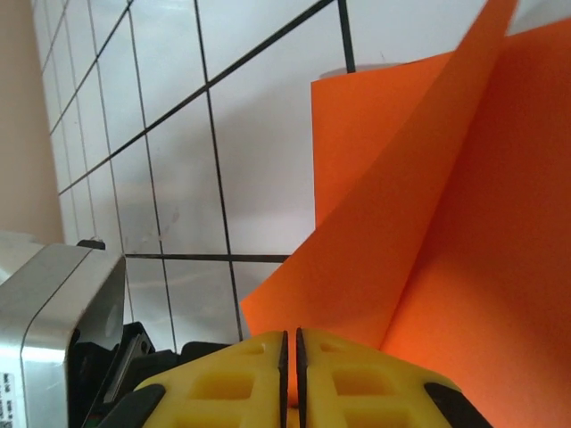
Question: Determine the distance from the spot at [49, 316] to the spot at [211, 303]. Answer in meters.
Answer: 0.139 m

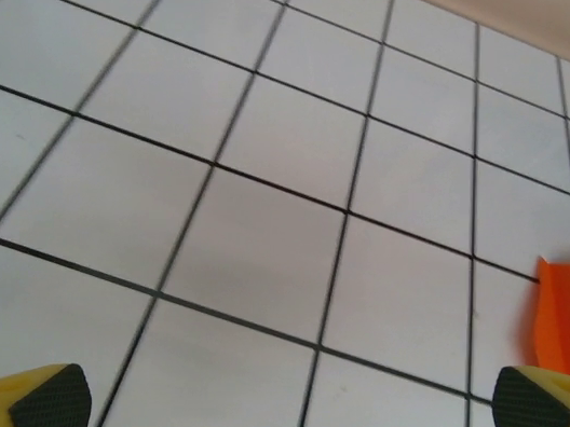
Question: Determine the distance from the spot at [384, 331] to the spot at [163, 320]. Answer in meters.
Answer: 0.135 m

